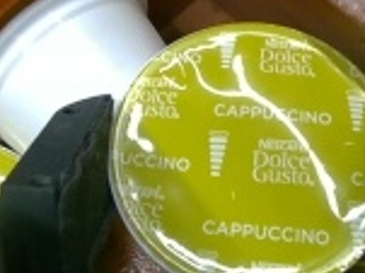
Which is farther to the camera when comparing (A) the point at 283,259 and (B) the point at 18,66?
(B) the point at 18,66

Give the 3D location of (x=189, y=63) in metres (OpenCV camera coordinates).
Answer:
(0.001, -0.012, 0.086)

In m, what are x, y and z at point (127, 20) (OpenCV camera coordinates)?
(-0.012, -0.025, 0.111)

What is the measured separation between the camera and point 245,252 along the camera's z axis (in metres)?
0.08

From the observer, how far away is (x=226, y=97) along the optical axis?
0.280 feet

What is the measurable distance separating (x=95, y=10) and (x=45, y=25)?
11 mm

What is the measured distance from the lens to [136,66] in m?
0.11

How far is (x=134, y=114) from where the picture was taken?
0.09 metres

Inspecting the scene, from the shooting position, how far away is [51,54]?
110mm

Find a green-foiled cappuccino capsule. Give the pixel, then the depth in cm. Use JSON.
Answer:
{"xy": [252, 160], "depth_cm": 8.4}

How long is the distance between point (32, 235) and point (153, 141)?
2.5 cm

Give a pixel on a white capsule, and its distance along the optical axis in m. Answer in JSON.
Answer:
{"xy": [66, 51], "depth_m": 0.108}

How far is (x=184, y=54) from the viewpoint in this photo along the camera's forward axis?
87 mm

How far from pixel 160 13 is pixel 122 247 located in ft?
0.22

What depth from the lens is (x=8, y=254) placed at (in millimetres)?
69

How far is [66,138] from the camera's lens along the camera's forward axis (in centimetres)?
7.9

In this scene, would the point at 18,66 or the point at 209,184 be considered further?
the point at 18,66
